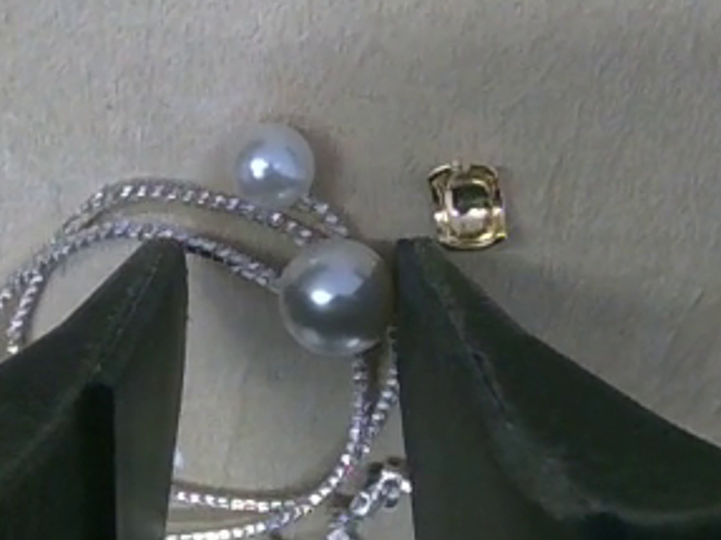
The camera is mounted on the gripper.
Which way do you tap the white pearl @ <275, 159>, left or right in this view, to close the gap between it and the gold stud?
Right.

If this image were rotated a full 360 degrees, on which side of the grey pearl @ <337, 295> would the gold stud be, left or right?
Right.

